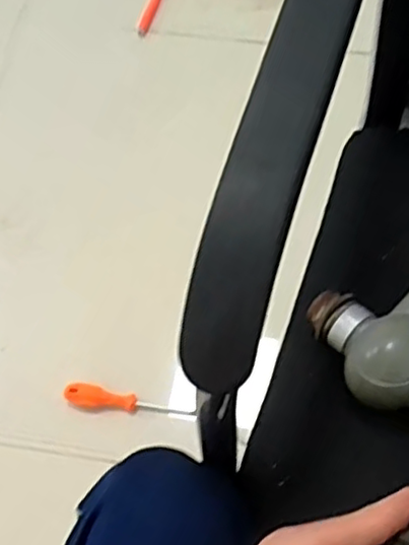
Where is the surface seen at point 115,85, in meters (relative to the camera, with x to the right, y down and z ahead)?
(-0.155, -0.325, 1.301)

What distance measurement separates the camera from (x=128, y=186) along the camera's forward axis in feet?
3.982

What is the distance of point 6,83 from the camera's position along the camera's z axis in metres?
1.334

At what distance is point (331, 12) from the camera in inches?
16.61

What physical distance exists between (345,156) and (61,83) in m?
0.768

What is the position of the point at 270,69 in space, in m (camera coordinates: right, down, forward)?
(0.040, -0.117, 0.419)

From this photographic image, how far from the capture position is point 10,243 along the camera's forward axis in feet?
3.947

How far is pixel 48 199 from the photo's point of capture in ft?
3.980

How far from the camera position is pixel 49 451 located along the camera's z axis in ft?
3.331

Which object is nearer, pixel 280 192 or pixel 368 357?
pixel 280 192

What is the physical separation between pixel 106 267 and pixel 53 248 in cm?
9.2

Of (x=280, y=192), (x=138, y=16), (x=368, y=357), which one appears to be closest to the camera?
(x=280, y=192)

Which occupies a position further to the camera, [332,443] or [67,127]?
[67,127]

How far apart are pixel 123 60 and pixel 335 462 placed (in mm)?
1014

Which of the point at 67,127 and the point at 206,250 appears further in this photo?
the point at 67,127

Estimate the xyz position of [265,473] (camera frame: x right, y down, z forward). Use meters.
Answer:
(0.046, 0.154, 0.505)

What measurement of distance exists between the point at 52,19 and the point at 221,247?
1.154m

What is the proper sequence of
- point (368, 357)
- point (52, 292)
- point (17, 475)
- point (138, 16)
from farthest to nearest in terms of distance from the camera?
point (138, 16) → point (52, 292) → point (17, 475) → point (368, 357)

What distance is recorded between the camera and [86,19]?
4.561 feet

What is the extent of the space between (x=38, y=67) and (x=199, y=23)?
314mm

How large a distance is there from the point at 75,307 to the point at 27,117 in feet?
1.123

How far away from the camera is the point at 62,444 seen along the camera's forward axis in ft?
3.330

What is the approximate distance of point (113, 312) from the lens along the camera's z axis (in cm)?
118.8
